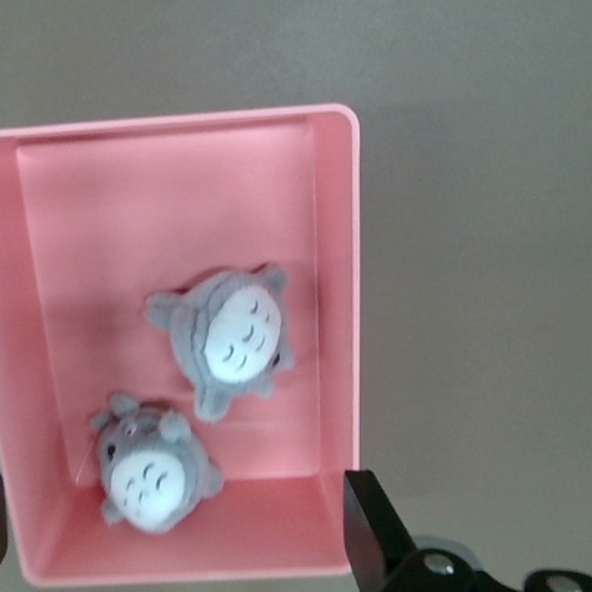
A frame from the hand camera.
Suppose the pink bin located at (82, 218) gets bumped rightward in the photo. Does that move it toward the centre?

yes

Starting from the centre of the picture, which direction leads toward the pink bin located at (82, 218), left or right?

left

